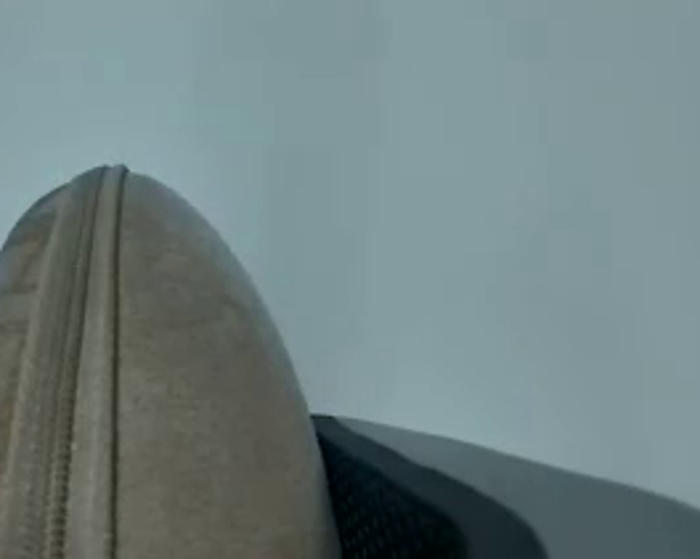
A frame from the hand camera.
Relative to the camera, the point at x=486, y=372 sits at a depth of 0.429 meters.
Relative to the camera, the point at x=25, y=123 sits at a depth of 0.555 meters.
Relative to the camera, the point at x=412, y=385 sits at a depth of 0.455 meters.
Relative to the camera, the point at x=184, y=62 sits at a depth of 0.444 meters.
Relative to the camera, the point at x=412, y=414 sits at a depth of 0.462 meters.
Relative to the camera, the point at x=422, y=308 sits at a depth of 0.434 meters.
